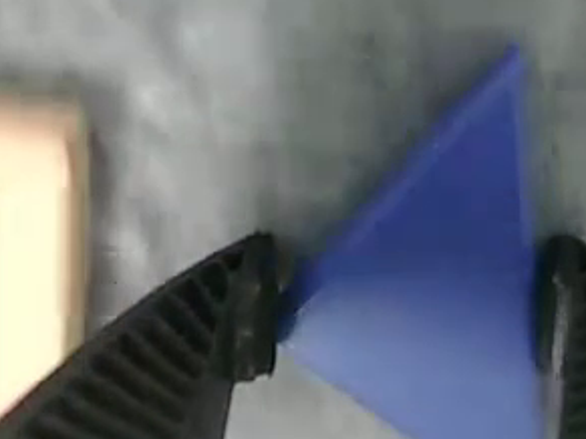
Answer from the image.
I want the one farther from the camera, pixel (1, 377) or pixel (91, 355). pixel (1, 377)
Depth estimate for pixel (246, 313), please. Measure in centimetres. 11.1
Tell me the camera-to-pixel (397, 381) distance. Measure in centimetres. 12.2
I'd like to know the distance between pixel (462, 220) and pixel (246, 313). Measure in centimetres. 2.8
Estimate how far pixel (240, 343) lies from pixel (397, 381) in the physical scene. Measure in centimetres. 2.3
